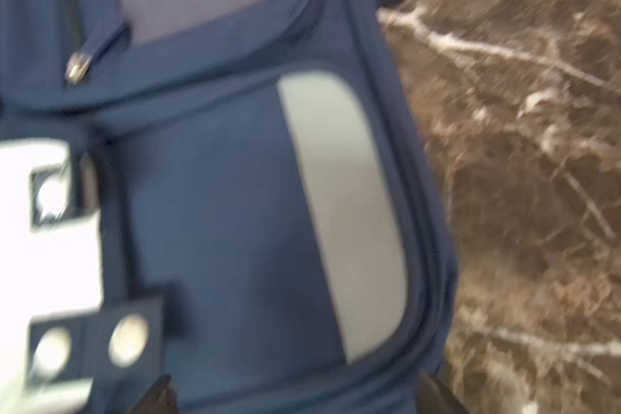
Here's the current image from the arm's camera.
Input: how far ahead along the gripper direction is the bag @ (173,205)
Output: approximately 70 mm
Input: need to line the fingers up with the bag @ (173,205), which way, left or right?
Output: left
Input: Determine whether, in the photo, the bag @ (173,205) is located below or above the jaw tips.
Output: above
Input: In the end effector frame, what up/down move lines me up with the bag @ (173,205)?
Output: 5 mm up
